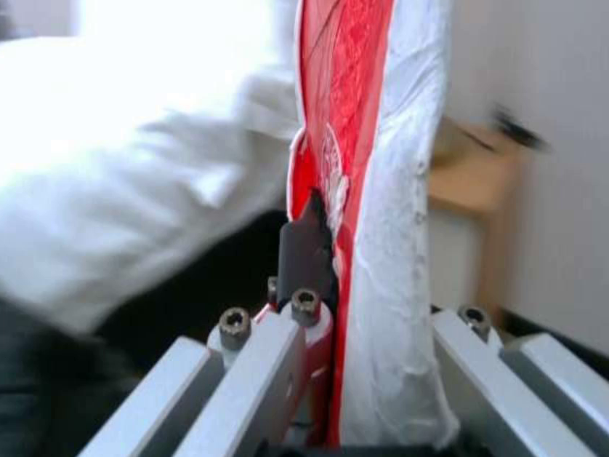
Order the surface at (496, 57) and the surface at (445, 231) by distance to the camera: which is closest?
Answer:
The surface at (445, 231).
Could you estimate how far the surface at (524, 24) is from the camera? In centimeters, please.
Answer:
71.5 cm.
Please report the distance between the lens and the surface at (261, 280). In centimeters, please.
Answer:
79.3 cm.
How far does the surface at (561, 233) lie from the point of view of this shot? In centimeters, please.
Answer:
78.9 cm.
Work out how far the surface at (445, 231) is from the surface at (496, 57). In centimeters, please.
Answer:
41.6 cm.
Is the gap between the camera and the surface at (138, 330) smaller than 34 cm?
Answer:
Nope.
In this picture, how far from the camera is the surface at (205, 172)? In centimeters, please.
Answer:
56.6 cm.
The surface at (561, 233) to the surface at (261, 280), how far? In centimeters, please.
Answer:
67.1 cm.
